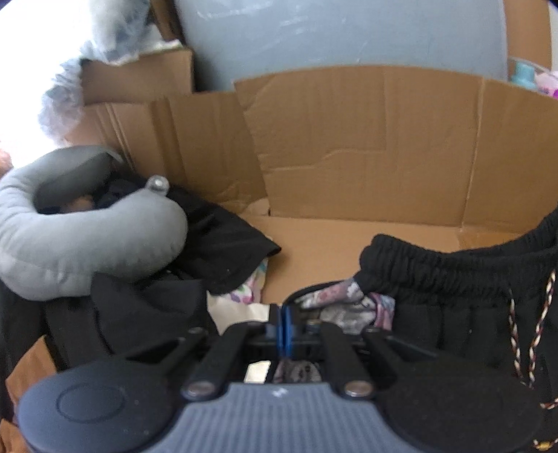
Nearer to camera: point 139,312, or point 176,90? point 139,312
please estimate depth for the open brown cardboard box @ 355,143 about 330 mm
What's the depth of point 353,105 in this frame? about 294 mm
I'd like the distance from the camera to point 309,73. about 282 mm
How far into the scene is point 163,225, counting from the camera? about 276 mm
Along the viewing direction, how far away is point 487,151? about 277 mm
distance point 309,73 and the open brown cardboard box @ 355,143 about 109 mm
